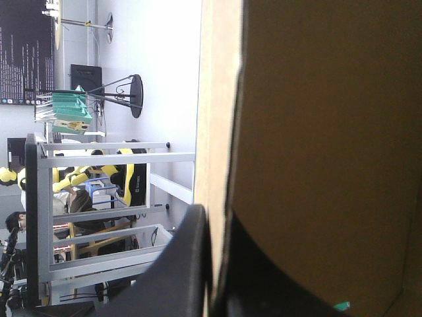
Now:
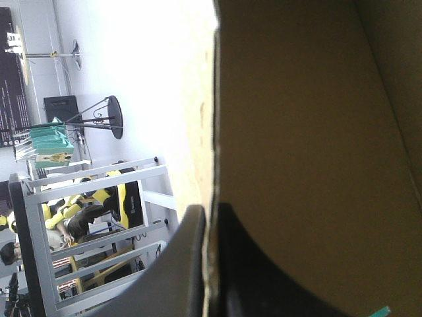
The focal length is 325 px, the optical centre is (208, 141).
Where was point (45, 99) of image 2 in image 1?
[72, 65]
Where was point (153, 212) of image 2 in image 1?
[157, 195]
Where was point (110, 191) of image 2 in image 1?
[119, 167]
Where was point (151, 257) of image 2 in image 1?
[146, 239]
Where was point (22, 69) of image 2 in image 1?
[55, 33]
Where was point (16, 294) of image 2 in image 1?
[13, 248]
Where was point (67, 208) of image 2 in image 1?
[75, 175]
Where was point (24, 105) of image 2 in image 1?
[51, 68]
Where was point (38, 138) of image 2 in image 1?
[59, 103]
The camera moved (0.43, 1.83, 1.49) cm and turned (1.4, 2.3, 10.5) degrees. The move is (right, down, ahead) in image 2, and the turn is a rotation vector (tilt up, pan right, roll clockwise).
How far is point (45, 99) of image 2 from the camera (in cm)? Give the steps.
Match in image 1: (72, 65)
Lens distortion: small
Without the rotation = (72, 65) rotated by (-1.4, -2.3, -10.5) degrees = (46, 100)
Shift in x = 46 - 45 = 1 px, too small to triangulate
Depth by eye ≈ 517.2 cm
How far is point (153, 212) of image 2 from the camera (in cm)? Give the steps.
Match in image 1: (157, 195)
Lens distortion: small
Without the rotation = (157, 195) rotated by (-1.4, -2.3, -10.5) degrees = (155, 213)
Shift in x = 155 - 153 = 2 px, too small to triangulate
Depth by eye ≈ 313.7 cm
